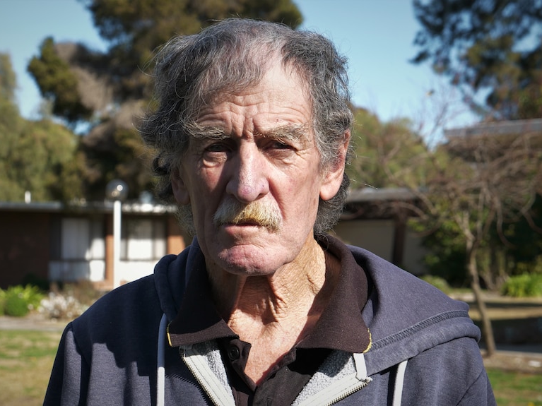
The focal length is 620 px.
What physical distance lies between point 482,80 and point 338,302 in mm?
23168

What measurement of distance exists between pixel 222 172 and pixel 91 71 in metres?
18.1

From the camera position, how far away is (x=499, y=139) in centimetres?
914

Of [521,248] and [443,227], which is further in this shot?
[443,227]

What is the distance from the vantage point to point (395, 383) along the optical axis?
5.23ft

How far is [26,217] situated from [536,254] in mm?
16216

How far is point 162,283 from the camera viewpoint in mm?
1874

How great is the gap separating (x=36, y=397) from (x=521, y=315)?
1032cm

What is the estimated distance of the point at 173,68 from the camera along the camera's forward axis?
178 centimetres

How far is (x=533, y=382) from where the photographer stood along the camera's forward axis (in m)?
7.26

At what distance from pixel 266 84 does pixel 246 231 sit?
394 millimetres

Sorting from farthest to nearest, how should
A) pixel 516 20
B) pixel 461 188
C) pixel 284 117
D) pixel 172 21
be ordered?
1. pixel 516 20
2. pixel 172 21
3. pixel 461 188
4. pixel 284 117

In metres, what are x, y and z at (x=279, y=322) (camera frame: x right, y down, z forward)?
(0.03, 0.36, 1.84)

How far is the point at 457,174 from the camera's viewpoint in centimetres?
882

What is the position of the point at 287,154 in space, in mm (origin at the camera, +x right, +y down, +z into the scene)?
(44, -130, 1665)

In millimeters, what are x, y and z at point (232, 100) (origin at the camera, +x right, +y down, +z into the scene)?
(-101, -272, 1633)

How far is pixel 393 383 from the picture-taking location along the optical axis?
1.61 m

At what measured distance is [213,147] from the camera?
65.5 inches

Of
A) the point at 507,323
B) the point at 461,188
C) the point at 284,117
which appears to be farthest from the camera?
the point at 507,323

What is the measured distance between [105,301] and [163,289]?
7.2 inches

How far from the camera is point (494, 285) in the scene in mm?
19863

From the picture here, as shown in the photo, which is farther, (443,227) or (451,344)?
(443,227)
